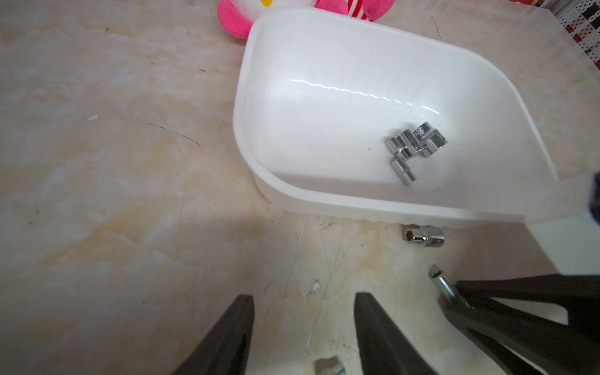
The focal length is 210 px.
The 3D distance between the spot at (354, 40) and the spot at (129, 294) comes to 26 centimetres.
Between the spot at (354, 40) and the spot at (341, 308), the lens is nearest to the spot at (341, 308).
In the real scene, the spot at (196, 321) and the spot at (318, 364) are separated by 9 centimetres, point to point.
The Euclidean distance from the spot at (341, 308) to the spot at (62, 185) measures 22 centimetres.
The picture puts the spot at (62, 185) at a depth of 15 centimetres.
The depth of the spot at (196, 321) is 14 centimetres.
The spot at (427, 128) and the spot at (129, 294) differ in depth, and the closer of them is the spot at (129, 294).
